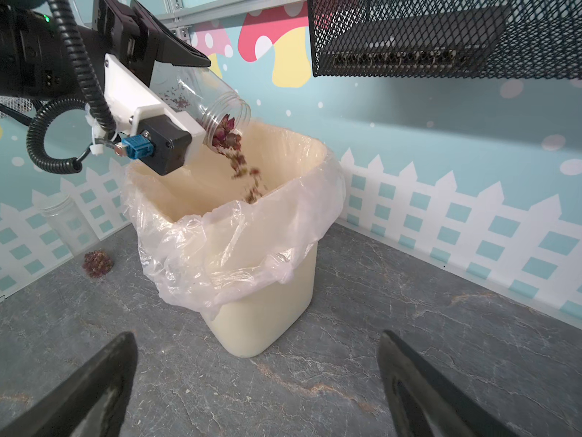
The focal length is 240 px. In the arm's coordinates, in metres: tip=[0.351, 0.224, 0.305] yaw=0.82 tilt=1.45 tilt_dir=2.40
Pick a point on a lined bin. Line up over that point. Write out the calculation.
Lined bin: pixel (254, 326)
Going straight down, the gripper lands: below the image
Error right in the image ≈ -0.029 m
Error up in the image ≈ 0.136 m
Image right, in the arm's axes = (cos(yaw), sin(yaw)) = (cos(0.82), sin(0.82)) = (0.682, 0.731)
Image up, in the arm's axes = (-sin(yaw), cos(yaw)) = (-0.731, 0.682)
Move = error right × image right + error up × image up = -0.029 × (0.682, 0.731) + 0.136 × (-0.731, 0.682) = (-0.119, 0.072) m
Target = tip + move = (0.351, 0.224) + (-0.119, 0.072) = (0.232, 0.296) m
Distance to move = √((-0.119)² + 0.072²) = 0.139 m
Lined up before the move (within 0.02 m)? 0.139 ≥ 0.02, so no
